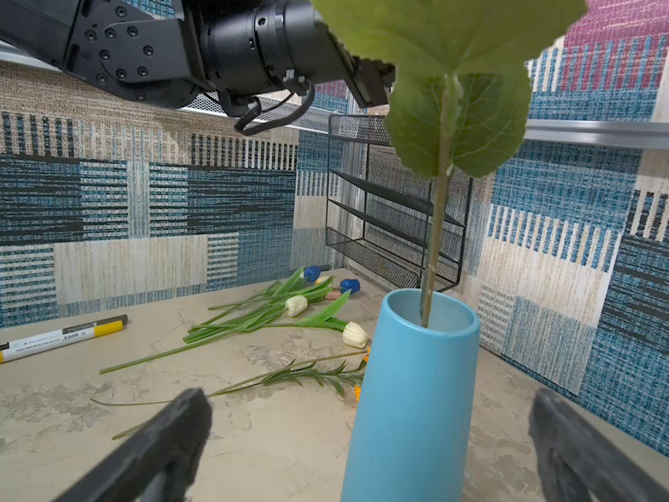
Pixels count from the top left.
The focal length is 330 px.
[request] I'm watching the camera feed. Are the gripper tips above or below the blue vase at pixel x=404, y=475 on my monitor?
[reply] above
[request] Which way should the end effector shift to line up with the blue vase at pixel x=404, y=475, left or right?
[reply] right
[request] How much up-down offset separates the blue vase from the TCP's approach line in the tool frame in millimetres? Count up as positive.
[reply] -154
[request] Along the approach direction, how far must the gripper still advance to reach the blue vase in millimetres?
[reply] 65
